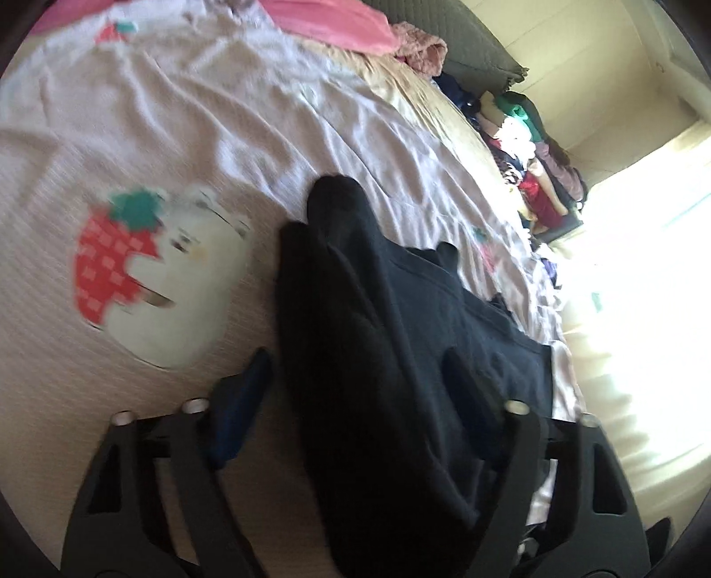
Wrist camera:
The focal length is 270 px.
Query: Tell me the distance from the viewpoint to the black garment @ 378,338. (in centimetres) Leave out the unit.
Result: 10.4
Query: Which sits further from the lens, the lilac bedspread @ 186,111 or pixel 121,324?
Result: lilac bedspread @ 186,111
Query: If I'm looking through this camera, how far away is pixel 467,166 in centimetres? Leave out the unit.
Result: 64.3
Query: pixel 368,240 further than 30 centimetres from cam
Result: no
Query: Depth of pixel 127,219 from the viewer in centimetres? Leave out the unit.
Result: 9.5
